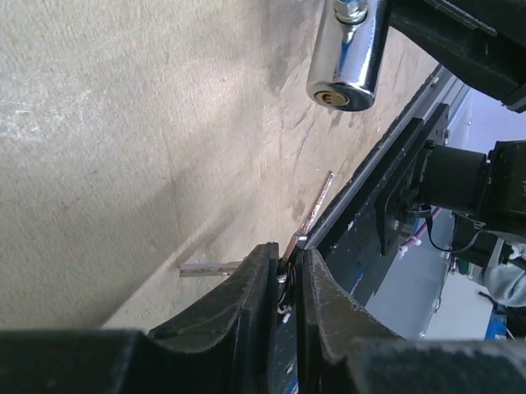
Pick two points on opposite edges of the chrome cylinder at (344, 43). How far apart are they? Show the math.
True size: about 2.2 cm
Endpoints: (317, 38), (382, 50)
Apparent size = sqrt((382 - 317)^2 + (50 - 38)^2) = 66 px
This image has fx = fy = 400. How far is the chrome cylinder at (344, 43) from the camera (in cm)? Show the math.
Depth = focal length * true size / apparent size = 400 * 2.2 / 66 = 13.3 cm
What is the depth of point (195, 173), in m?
0.150
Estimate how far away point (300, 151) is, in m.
0.214
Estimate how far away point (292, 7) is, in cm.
17.6
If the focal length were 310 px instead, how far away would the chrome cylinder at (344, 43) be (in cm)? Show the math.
Depth = focal length * true size / apparent size = 310 * 2.2 / 66 = 10.3 cm
